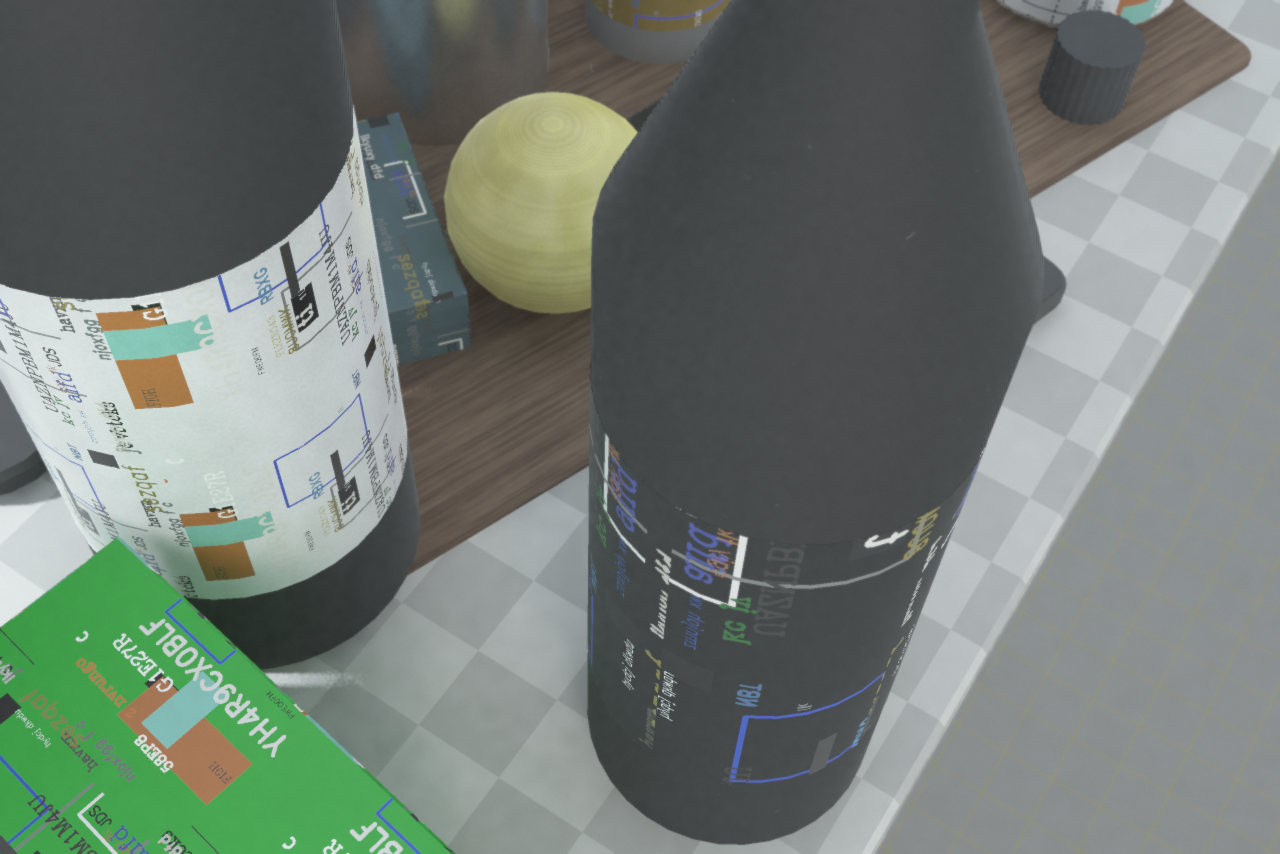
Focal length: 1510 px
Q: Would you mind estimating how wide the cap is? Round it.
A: 3 centimeters
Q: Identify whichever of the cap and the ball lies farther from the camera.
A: The cap
